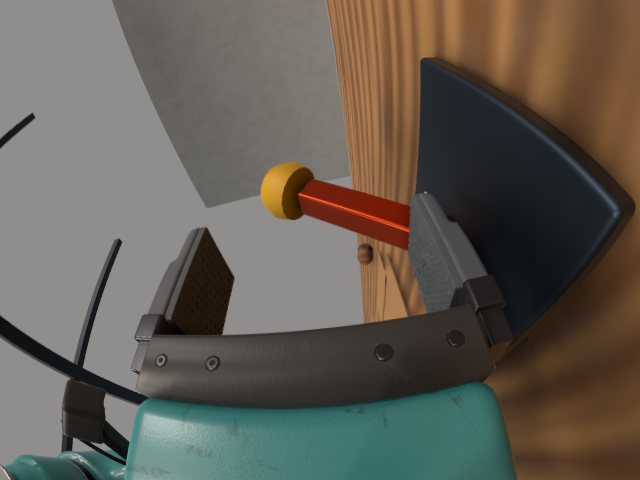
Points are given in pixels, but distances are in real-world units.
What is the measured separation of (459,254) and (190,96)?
7075 mm

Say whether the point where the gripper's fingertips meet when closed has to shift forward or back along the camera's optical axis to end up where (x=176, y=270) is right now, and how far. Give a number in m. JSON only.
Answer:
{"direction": "back", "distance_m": 0.030}

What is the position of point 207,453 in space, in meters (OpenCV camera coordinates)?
(-0.025, 0.047, 0.044)

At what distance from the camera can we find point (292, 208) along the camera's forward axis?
0.174 metres

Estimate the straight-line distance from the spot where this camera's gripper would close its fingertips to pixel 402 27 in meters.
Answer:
0.154

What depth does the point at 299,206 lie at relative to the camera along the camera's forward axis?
0.177m

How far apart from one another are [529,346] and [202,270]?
5.83 inches

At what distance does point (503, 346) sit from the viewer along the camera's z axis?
61 mm

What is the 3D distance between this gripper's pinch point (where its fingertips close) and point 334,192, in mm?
42

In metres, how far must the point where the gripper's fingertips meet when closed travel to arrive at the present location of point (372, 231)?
0.038

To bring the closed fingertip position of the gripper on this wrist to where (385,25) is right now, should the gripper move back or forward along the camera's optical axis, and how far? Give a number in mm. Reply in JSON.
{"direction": "forward", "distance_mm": 33}

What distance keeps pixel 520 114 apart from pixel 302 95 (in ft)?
22.197

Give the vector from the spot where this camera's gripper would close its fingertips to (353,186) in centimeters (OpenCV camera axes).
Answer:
(8.2, -12.5, 50.0)

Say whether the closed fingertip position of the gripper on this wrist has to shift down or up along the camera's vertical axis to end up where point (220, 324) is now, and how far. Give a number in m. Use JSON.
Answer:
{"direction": "down", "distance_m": 0.040}

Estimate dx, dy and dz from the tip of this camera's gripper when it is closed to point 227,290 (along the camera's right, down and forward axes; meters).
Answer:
(-0.044, 0.026, 0.004)

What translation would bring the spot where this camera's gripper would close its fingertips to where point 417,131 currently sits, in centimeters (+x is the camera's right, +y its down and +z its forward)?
(7.3, -7.8, 4.6)

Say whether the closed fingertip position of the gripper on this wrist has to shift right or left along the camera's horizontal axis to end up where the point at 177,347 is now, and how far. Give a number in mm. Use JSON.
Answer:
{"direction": "left", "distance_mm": 37}

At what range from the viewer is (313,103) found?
6.088 metres

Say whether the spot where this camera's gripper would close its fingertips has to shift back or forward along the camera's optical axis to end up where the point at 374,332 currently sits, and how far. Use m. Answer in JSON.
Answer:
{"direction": "back", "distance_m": 0.068}

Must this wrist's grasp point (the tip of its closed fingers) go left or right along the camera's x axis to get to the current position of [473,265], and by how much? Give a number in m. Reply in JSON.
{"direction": "right", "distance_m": 0.053}
